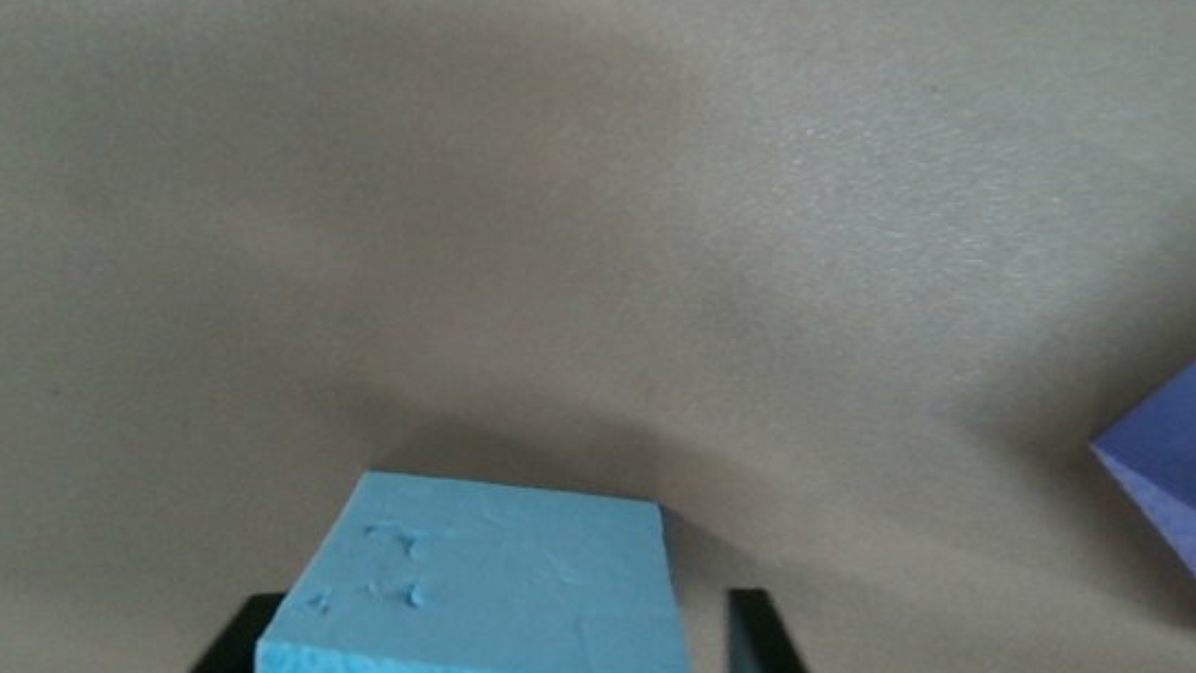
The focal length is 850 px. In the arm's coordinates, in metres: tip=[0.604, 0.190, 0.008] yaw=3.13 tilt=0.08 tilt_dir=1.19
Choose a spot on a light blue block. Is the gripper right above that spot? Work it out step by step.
Light blue block: pixel (486, 656)
Spot straight below the gripper: (510, 616)
Offset right in the image ~ 0.002 m
Offset up in the image ~ 0.022 m (as if seen from straight overhead; perspective puts the point's pixel below the landing spot)
Image right, in the arm's axes = (cos(yaw), sin(yaw)) = (cos(3.13), sin(3.13)) = (-1.000, 0.012)
Image up, in the arm's axes = (-sin(yaw), cos(yaw)) = (-0.012, -1.000)
Move = offset right * image right + offset up * image up = 0.002 * (-1.000, 0.012) + 0.022 * (-0.012, -1.000) = (-0.002, -0.022) m
Target = tip + move = (0.604, 0.190) + (-0.002, -0.022) = (0.602, 0.168) m
Length of the move = sqrt((-0.002)**2 + (-0.022)**2) = 0.022 m
Lined up (within 0.02 m)? 0.022 >= 0.02, so no
